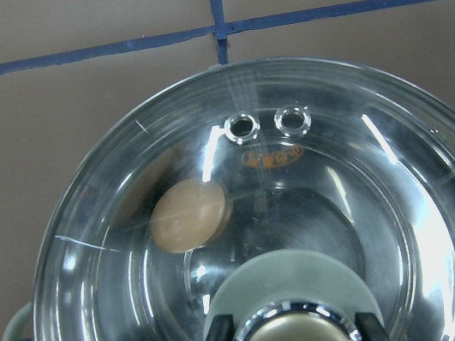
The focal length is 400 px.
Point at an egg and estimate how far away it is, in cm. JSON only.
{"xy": [188, 216], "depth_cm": 25.9}
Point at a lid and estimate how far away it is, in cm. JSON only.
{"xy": [398, 182], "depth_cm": 23.8}
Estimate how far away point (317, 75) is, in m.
0.207
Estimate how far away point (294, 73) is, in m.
0.208
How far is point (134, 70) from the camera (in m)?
0.340
